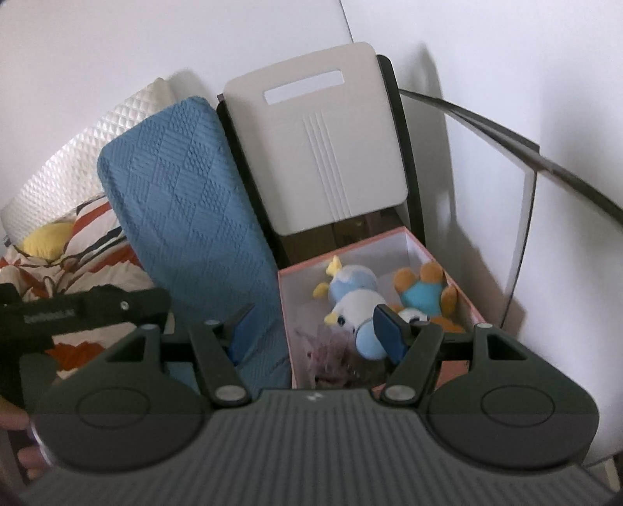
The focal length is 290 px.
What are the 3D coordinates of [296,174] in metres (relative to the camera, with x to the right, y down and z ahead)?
(-0.039, -0.132, 0.514)

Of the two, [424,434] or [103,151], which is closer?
[424,434]

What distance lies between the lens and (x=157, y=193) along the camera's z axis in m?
0.512

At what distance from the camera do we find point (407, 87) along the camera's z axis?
634 millimetres

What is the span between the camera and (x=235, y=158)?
1.662ft

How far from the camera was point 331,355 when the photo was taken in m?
0.418

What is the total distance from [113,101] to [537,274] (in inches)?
58.81

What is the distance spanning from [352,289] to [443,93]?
41.4 cm

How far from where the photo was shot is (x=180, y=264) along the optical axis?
60.1 centimetres

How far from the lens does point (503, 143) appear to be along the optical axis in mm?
339

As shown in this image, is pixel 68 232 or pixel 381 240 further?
pixel 68 232

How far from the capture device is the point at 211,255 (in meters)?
0.582

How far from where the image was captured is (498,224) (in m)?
0.395

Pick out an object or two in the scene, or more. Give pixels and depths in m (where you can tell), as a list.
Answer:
- crumpled pinkish clear bag (330, 350)
- blue textured cushion (187, 202): 0.521 m
- pink box (444, 269)
- white-and-blue duck (354, 299): 0.465 m

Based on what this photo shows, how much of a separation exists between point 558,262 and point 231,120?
54.1 centimetres

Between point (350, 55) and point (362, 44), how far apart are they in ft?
0.102

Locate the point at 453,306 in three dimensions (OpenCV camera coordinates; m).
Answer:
(0.213, 0.094, 0.421)

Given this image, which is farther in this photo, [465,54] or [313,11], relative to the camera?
[313,11]
